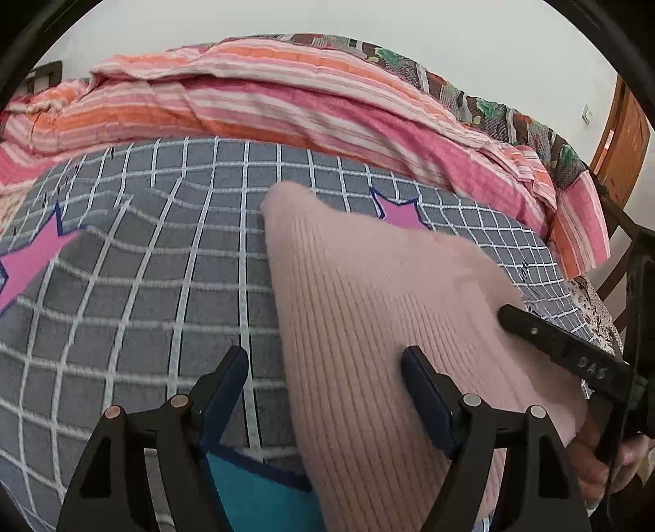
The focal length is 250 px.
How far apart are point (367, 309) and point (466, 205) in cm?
35.4

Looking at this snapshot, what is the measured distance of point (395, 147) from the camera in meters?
0.346

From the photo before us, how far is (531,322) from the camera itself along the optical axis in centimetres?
13.1

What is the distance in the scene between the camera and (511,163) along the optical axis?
37.4 centimetres

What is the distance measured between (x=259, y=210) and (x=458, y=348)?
0.766 feet

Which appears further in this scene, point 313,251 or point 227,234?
point 227,234

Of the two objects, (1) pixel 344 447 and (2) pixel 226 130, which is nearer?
(1) pixel 344 447

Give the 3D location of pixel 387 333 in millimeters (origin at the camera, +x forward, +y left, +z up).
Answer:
(128, -34, -26)

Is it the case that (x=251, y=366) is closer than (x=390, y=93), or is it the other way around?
(x=251, y=366)

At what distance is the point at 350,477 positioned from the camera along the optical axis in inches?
3.17

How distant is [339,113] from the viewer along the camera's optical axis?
312mm

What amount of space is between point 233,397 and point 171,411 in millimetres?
30

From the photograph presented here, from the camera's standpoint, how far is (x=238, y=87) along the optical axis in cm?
27.1

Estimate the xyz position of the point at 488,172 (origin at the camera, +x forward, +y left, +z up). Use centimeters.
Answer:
(37.3, -31.8, 21.6)

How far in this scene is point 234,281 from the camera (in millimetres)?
180

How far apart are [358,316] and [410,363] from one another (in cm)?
3.9

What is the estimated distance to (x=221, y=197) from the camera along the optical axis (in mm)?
261

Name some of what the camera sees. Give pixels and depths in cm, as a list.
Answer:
- bed (143, 286): 14.9 cm
- pink knit (368, 310): 13.7 cm
